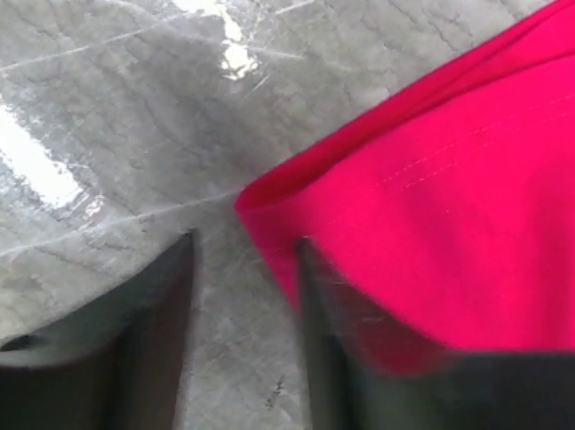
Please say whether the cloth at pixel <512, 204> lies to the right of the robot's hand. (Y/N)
Y

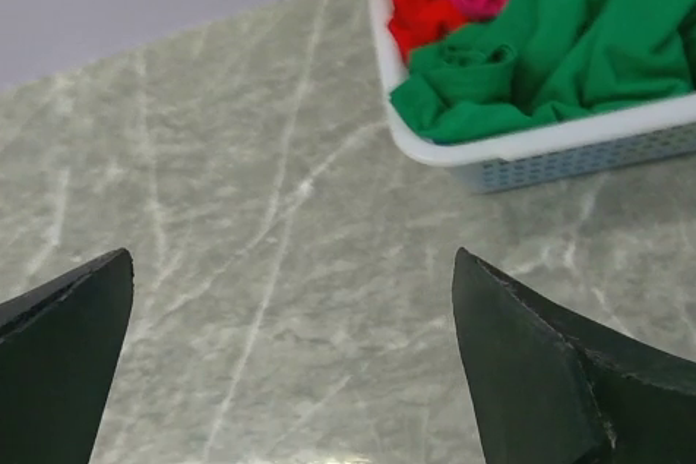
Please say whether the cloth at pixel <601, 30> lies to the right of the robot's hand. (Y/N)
Y

